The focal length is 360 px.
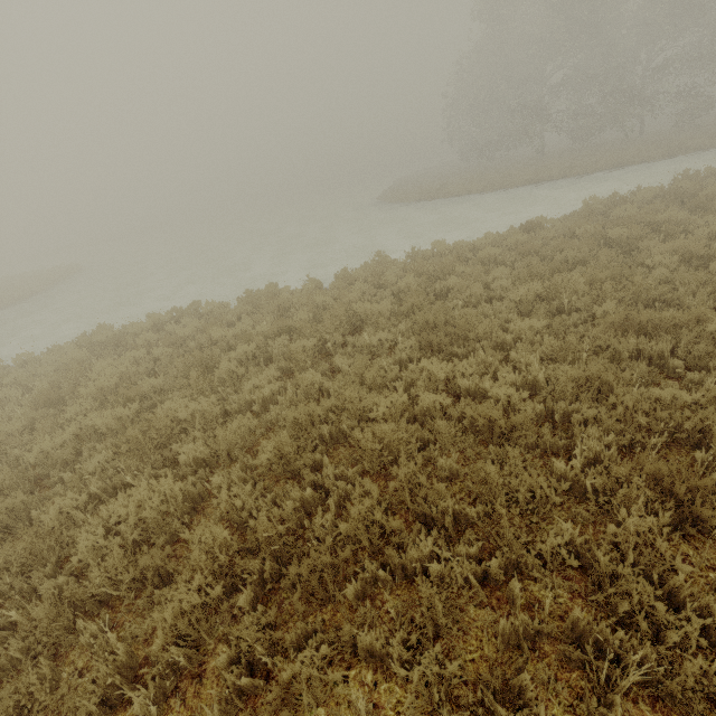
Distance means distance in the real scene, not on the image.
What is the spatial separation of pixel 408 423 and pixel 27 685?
14.3 feet

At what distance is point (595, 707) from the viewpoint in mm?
2373

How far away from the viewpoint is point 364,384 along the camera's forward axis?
619 cm

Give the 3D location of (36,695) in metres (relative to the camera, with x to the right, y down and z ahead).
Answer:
(-2.26, 2.37, 2.52)

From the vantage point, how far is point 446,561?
3303 millimetres

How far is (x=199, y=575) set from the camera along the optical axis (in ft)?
10.3

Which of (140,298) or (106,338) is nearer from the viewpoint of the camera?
(106,338)

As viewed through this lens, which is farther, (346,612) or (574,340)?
(574,340)

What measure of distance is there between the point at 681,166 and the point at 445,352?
74.9ft

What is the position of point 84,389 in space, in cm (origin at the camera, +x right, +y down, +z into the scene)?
(-532, 62, 697)

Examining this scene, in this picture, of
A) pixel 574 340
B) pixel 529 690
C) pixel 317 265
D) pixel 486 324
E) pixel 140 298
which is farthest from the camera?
pixel 140 298

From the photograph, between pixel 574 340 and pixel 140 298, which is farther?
pixel 140 298

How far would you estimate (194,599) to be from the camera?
3.00 metres

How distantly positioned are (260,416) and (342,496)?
8.44ft

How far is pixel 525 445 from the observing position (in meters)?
4.27

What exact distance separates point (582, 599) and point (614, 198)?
14.3 metres

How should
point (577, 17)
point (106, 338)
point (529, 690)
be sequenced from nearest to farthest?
point (529, 690), point (106, 338), point (577, 17)

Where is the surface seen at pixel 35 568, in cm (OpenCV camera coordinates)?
(-357, 233, 396)

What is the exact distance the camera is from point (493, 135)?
106 feet

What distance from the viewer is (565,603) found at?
2.91m

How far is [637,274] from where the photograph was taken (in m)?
7.01
